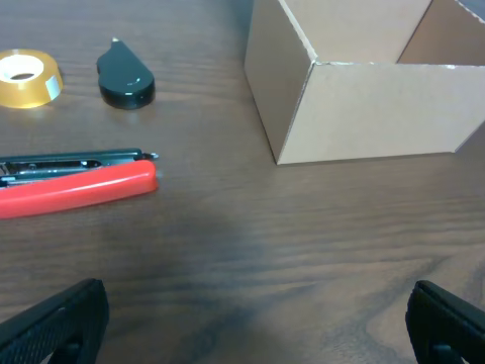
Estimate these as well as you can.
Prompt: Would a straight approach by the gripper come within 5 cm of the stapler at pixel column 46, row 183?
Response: No

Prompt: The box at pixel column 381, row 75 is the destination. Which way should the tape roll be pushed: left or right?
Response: Right

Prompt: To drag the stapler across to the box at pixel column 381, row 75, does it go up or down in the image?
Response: Up

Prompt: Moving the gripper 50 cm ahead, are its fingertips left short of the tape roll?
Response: No

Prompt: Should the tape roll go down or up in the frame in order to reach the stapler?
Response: Down

